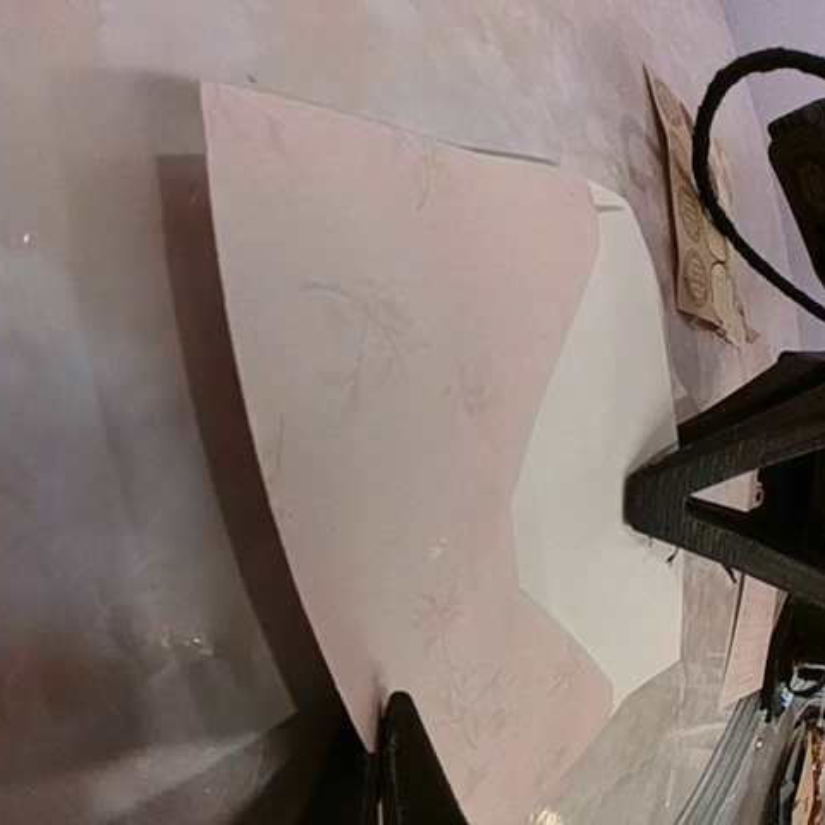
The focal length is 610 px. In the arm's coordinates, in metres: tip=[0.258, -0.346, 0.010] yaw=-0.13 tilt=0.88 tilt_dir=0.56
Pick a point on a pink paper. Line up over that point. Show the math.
Pink paper: at (404, 270)
Going straight down, the gripper lands at: (363, 708)
Offset right in the picture: about 0.006 m
Offset up in the picture: about 0.074 m
Picture right, in the arm's axes = (cos(yaw), sin(yaw)) = (cos(-0.13), sin(-0.13)) = (0.992, -0.130)
Picture up, in the arm's axes = (-sin(yaw), cos(yaw)) = (0.130, 0.992)
Move = offset right * picture right + offset up * picture up = 0.006 * (0.992, -0.130) + 0.074 * (0.130, 0.992) = (0.016, 0.073) m
Target = tip + move = (0.258, -0.346) + (0.016, 0.073) = (0.274, -0.273) m
Length of the move = sqrt(0.016^2 + 0.073^2) = 0.075 m
Already lined up (within 0.02 m)? 0.075 >= 0.02, so no
